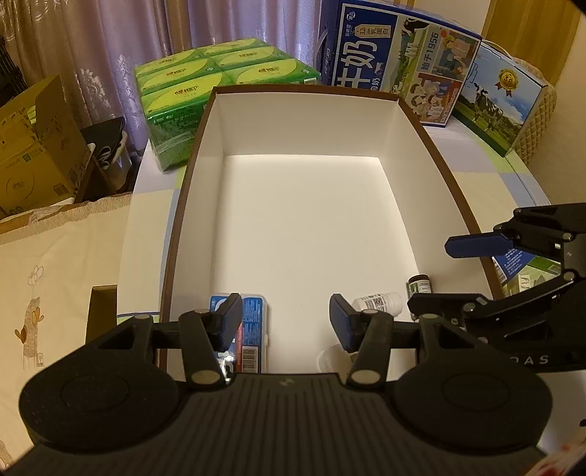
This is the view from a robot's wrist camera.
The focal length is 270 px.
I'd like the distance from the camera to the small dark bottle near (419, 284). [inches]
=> Roughly 10.6 inches.
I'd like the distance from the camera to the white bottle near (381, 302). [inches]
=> Roughly 10.0 inches.
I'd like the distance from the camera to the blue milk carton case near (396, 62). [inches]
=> Roughly 14.1 inches.
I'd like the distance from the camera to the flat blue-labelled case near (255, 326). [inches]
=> Roughly 9.1 inches.
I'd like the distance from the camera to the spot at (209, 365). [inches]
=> Roughly 2.6 inches.
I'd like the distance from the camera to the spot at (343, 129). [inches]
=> Roughly 14.3 inches.
